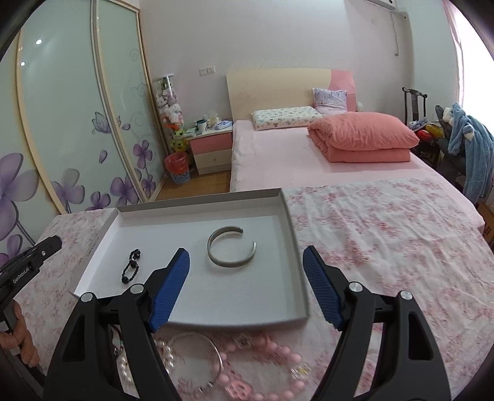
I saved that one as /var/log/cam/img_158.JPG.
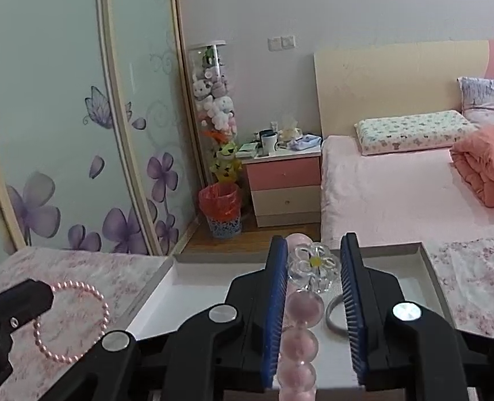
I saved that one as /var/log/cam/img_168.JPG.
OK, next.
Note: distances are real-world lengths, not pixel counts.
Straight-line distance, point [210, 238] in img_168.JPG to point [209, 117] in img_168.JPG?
Approx. 30 in.
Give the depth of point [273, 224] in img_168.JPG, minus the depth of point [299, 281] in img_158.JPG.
79 in.
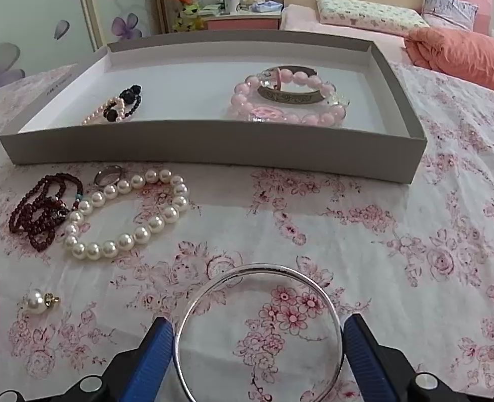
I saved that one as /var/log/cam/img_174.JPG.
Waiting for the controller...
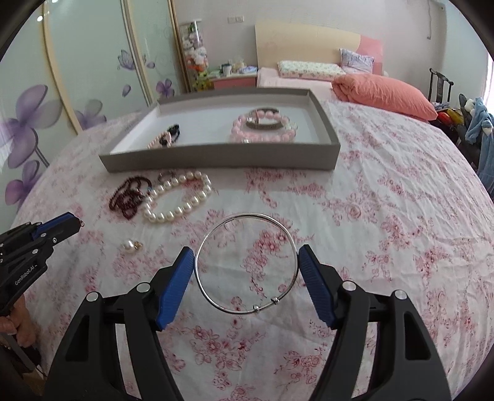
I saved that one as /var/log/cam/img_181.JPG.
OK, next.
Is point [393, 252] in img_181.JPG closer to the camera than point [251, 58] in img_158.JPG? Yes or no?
Yes.
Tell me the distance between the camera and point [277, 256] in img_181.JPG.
Approx. 6 in.
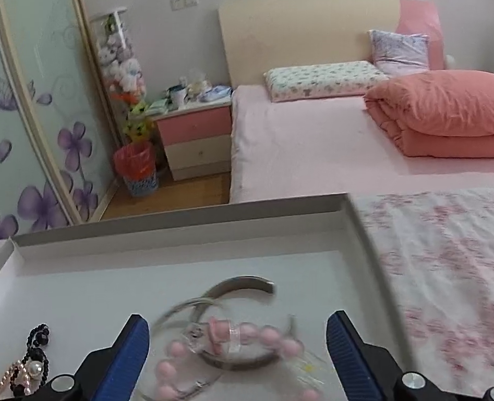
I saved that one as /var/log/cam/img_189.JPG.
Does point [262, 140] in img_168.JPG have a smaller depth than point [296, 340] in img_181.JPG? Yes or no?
No.
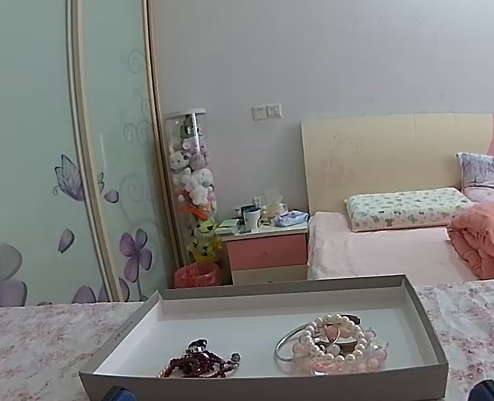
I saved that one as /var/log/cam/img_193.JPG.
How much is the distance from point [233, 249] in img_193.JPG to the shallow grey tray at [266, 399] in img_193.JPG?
Approx. 74 in.
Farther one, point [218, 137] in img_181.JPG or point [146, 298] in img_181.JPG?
Point [218, 137] in img_181.JPG.
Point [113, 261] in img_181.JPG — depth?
Approx. 6 in.
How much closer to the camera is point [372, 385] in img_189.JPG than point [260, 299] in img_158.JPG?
5 in.
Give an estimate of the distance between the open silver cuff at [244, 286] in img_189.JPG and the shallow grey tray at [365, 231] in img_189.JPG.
Approx. 3 in.
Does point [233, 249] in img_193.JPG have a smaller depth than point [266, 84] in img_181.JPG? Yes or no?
No.
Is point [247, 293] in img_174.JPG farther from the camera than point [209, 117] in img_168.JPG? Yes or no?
No.
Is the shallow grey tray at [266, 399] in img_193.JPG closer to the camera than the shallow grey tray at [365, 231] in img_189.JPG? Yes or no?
No.
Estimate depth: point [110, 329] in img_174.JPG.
Approx. 5 in.
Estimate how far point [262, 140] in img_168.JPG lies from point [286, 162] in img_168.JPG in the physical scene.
Approx. 10 in.
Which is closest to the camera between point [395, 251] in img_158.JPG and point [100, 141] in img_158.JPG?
Point [395, 251] in img_158.JPG.
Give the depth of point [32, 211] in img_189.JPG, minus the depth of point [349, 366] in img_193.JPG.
36 in.
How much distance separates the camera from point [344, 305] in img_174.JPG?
Approx. 5 in.
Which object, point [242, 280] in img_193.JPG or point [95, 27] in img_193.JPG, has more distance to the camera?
Point [242, 280] in img_193.JPG.
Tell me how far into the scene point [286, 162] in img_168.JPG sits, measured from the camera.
Approx. 80 in.
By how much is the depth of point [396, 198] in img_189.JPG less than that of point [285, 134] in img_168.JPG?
76 in.
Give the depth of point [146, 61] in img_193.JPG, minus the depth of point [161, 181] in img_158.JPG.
15 in.
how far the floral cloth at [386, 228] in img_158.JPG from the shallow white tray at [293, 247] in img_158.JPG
Approx. 6 in.
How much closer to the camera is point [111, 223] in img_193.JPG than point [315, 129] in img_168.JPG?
17 in.
